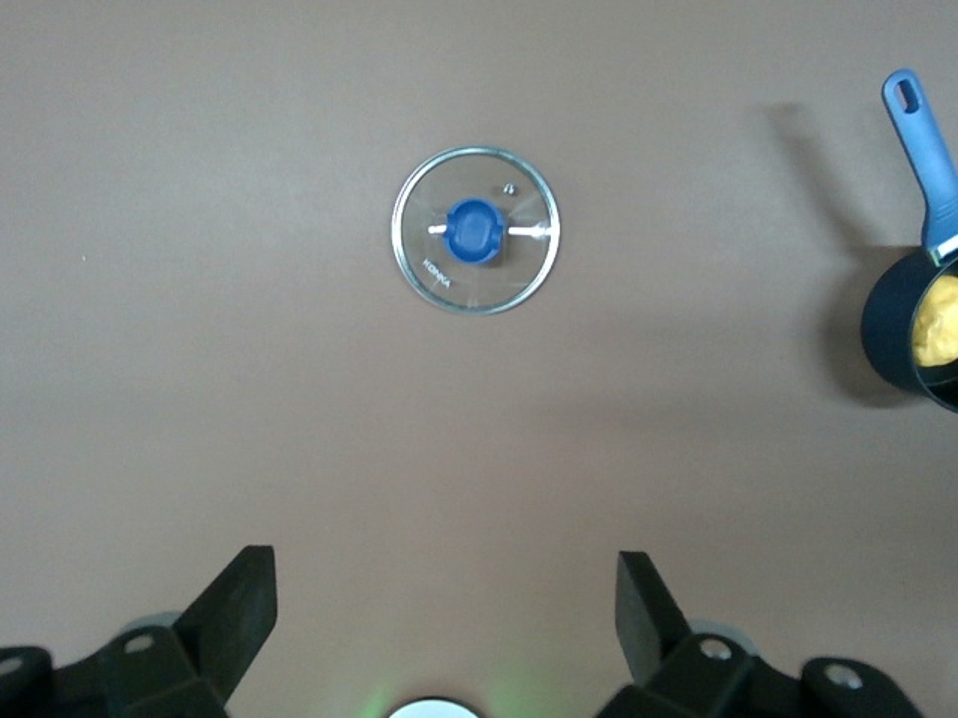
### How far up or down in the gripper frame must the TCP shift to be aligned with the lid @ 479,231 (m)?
0.155 up

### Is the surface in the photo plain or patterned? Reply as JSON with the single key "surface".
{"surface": "plain"}

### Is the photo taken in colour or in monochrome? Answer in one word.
Colour

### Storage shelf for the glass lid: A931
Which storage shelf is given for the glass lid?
The glass lid's storage shelf is A931.

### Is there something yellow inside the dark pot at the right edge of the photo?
Yes, there is something yellow inside.

